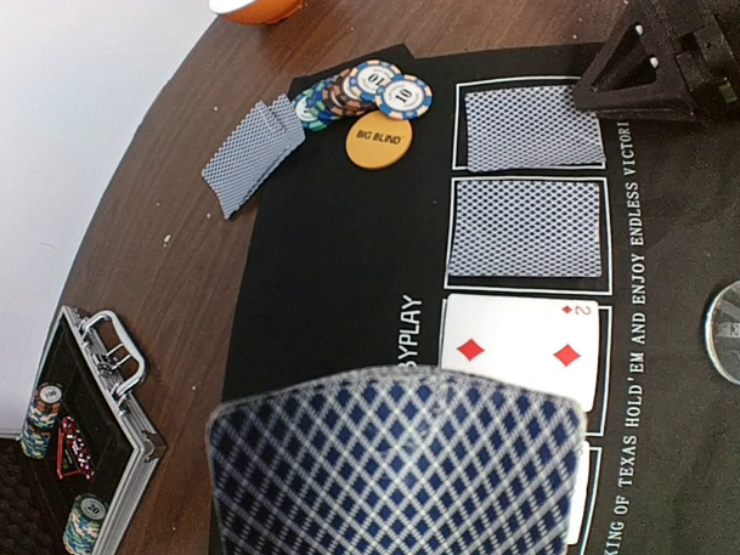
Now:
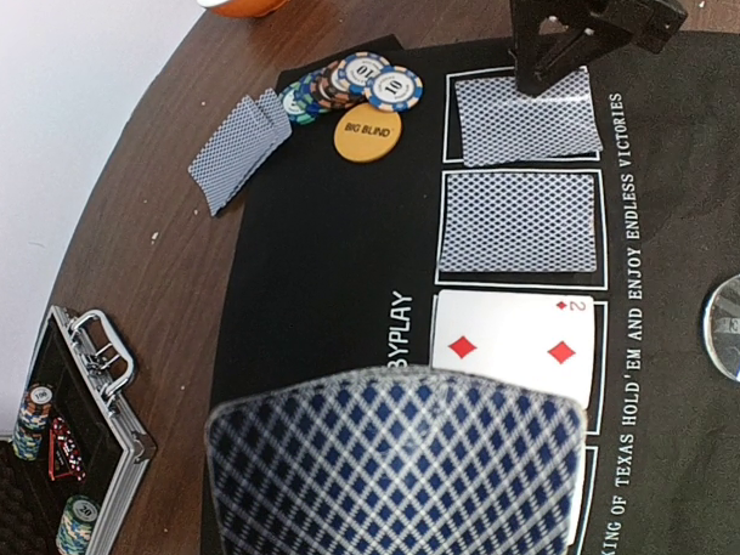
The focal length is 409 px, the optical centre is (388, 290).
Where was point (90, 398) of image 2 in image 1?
[101, 398]
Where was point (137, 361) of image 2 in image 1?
[149, 361]
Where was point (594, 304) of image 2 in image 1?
[599, 308]
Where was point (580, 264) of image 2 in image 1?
[585, 269]
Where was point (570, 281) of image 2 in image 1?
[575, 286]
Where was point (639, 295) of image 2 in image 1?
[643, 300]
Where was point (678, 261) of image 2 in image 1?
[681, 267]
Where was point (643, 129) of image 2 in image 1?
[647, 139]
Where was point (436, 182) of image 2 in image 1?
[446, 189]
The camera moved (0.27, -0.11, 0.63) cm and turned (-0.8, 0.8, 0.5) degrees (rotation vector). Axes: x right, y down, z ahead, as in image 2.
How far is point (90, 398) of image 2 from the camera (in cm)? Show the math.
Match in image 1: (101, 398)
Lens distortion: too large to triangulate
Depth: about 27.8 cm
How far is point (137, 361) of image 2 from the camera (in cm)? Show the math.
Match in image 1: (149, 361)
Lens distortion: too large to triangulate
Depth: about 30.8 cm
